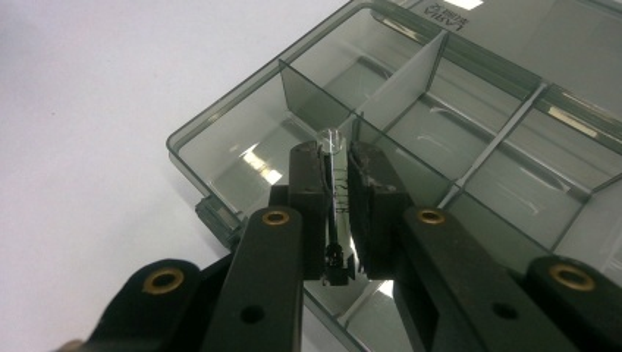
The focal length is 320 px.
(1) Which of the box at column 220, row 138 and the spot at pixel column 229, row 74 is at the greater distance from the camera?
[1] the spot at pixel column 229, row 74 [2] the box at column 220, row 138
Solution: 1
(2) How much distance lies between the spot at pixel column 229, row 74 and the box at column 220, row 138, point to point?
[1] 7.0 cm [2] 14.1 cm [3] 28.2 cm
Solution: 1
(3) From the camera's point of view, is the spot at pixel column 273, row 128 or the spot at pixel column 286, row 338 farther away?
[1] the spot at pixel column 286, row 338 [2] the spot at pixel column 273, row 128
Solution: 2
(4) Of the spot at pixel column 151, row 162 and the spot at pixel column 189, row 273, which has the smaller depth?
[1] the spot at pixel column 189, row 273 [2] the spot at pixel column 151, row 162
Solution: 1
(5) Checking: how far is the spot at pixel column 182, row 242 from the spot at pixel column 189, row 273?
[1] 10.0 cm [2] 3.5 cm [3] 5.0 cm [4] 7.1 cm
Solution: 1
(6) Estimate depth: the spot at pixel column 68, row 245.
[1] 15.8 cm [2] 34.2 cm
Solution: 1
